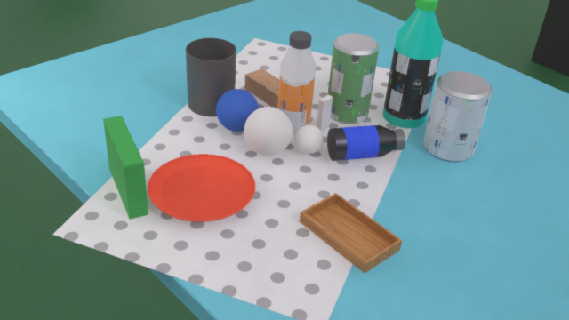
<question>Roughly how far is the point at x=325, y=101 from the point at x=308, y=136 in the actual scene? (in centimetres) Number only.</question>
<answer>7.3</answer>
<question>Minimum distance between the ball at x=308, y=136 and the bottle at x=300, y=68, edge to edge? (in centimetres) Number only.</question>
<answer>2.1</answer>
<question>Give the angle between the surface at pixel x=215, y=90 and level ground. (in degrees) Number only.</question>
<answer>89</answer>
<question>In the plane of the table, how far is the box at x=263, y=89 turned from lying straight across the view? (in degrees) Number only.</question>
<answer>50</answer>
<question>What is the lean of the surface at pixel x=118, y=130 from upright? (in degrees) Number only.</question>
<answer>90</answer>
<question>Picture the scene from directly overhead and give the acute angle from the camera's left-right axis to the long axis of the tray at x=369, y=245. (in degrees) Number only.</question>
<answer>49</answer>
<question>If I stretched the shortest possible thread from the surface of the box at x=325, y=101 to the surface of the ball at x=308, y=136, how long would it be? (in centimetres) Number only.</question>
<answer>3.3</answer>
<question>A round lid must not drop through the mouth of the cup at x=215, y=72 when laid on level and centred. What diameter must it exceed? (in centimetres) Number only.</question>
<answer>7.2</answer>
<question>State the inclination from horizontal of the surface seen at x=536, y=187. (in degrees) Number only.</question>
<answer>0</answer>
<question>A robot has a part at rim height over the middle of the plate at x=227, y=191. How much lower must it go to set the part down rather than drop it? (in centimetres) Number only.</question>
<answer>1.0</answer>
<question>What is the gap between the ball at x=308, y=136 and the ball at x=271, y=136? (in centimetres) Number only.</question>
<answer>0.7</answer>
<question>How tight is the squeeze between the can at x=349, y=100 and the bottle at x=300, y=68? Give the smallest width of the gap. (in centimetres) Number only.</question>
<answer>3.6</answer>
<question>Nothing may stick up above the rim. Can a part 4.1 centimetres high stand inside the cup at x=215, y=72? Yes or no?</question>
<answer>yes</answer>
